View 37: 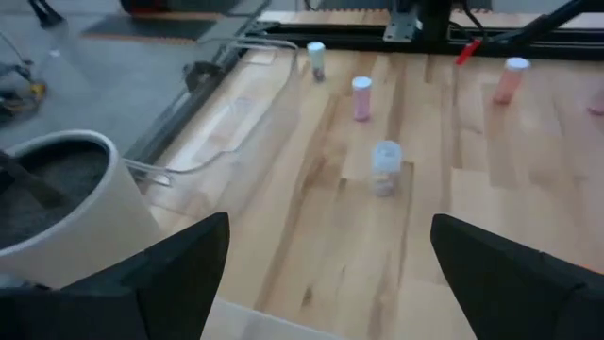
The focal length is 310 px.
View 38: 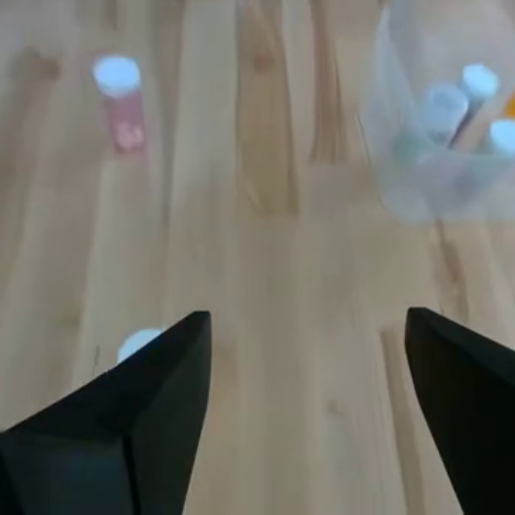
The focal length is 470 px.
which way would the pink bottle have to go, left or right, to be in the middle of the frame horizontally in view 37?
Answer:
Left.
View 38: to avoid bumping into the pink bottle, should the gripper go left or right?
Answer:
Right.
